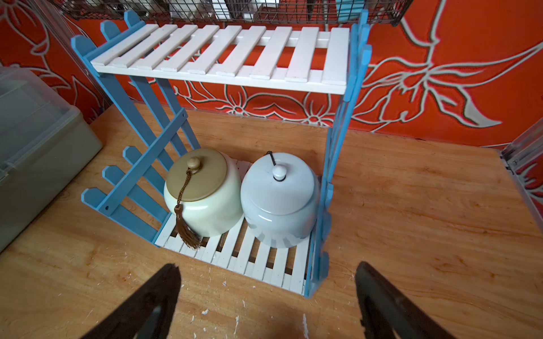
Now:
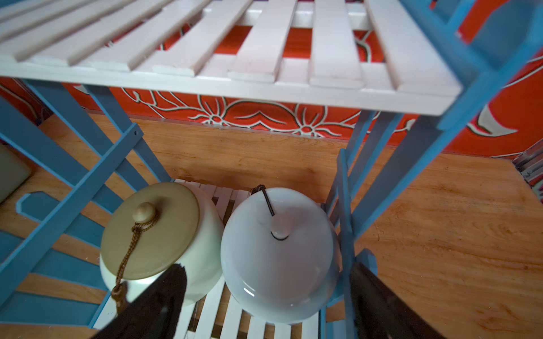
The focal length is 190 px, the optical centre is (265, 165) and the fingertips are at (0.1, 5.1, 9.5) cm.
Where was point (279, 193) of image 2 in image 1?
[281, 155]
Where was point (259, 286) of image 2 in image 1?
[264, 206]
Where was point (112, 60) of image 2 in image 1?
[198, 69]
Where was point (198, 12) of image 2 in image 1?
[234, 38]
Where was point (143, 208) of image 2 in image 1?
[193, 159]
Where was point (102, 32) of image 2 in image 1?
[187, 52]
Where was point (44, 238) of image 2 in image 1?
[134, 176]
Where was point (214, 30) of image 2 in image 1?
[244, 50]
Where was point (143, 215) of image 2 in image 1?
[193, 163]
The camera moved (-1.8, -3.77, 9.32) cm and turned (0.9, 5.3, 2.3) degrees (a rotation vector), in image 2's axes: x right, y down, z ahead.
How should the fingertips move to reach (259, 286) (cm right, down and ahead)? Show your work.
Same point in image 1: (264, 206)
Lens distortion: small
Without the rotation = (264, 206) rotated by (-0.9, -5.3, -2.3) degrees = (248, 210)
Parallax in y = 210 - 286 = -76 px
Pixels from centre = 210 - 165 = 45 px
Depth = (focal length · move down - pixels from centre · move ahead) / parallax = (190 · (-3.77) - 45 · 9.32) / (-76) = (-716.3 - 419.4) / (-76) = -1135.7 / (-76) = 14.9 cm
Right of the camera ≈ -0.5 cm
Down from the camera ≈ 8.8 cm
From the fingertips = (right, down, depth) - fingertips = (-0.5, 8.8, 14.9) - (0.1, 5.1, 9.5) = (-0.6, 3.7, 5.4) cm
Between the fingers? no
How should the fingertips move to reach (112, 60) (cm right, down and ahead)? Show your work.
Same point in image 1: (198, 69)
Lens distortion: small
Without the rotation = (198, 69) rotated by (-0.9, -5.3, -2.3) degrees = (174, 72)
Parallax in x = 174 - 112 = 62 px
Pixels from centre = 174 - 265 = -91 px
Depth = (focal length · move right - pixels from centre · move ahead) / parallax = (190 · (-1.8) - (-91) · 9.32) / 62 = (-342 - (-848.12)) / 62 = 506.12 / 62 = 8.2 cm
Right of the camera ≈ -6.6 cm
Down from the camera ≈ -4.2 cm
From the fingertips = (right, down, depth) - fingertips = (-6.6, -4.2, 8.2) - (0.1, 5.1, 9.5) = (-6.7, -9.3, -1.3) cm
Between the fingers? no
